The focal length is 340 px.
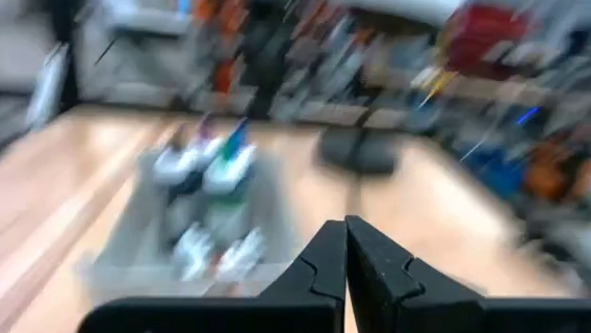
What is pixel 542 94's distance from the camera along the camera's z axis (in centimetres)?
261.1

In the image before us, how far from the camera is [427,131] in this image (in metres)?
0.747

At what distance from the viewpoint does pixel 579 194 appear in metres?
2.356

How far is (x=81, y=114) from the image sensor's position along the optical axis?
635 millimetres

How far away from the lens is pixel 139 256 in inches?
12.47

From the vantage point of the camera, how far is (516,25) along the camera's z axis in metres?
3.249

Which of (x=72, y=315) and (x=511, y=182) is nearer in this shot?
(x=72, y=315)

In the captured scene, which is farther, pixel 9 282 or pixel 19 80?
pixel 19 80

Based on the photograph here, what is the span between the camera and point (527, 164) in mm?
2462

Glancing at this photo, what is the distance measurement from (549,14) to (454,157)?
139.59 inches

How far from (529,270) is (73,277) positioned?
45.8 cm

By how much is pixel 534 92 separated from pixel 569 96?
49.4 centimetres

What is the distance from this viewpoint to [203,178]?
314mm

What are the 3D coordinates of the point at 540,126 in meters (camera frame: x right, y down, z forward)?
(2.363, -0.387, 3.120)

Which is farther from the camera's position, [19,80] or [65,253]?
[19,80]

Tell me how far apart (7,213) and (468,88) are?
2.605 m

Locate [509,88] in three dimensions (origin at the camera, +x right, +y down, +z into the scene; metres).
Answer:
(1.613, -0.585, 2.460)

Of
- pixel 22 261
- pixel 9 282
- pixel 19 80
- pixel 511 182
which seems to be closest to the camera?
pixel 9 282

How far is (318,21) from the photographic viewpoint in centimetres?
50.6

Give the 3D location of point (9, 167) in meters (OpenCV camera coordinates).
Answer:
(-0.359, 0.001, 0.442)

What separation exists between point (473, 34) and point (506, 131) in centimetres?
110.7

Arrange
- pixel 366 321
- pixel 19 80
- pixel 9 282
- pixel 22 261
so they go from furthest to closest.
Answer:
pixel 19 80, pixel 22 261, pixel 9 282, pixel 366 321

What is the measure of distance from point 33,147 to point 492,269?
24.59 inches
